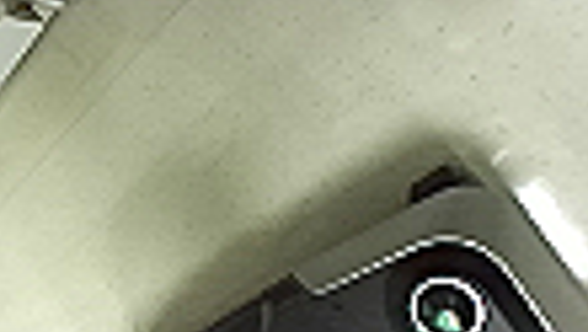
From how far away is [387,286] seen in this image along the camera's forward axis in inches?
15.81

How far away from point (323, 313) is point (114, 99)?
56.5 centimetres

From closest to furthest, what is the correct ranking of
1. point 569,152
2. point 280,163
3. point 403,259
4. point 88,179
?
point 403,259, point 569,152, point 280,163, point 88,179

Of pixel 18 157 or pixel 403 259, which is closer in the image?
pixel 403 259

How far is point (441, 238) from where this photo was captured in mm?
382

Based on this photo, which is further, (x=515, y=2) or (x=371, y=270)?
(x=515, y=2)

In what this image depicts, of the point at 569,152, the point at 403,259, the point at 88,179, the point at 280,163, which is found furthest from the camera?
the point at 88,179

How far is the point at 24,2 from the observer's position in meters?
0.71

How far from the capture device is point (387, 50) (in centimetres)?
65.7

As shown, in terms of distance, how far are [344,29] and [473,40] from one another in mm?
162

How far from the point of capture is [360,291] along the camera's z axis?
412 mm

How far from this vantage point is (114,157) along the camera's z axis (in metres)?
0.82

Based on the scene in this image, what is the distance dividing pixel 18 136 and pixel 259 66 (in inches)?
20.41

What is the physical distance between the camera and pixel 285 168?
28.37 inches

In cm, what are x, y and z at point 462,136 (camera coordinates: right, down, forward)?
(21.2, -3.6, 63.3)

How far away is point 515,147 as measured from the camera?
612 mm

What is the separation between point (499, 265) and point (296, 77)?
16.49 inches

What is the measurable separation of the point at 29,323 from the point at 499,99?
3.144ft

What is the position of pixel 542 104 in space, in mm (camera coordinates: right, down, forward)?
(291, -71, 599)

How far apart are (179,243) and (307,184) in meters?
0.25

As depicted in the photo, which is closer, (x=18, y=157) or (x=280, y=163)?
(x=280, y=163)

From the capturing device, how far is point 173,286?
81.1 centimetres

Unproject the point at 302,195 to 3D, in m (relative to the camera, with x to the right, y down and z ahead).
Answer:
(0.011, 0.044, 0.716)
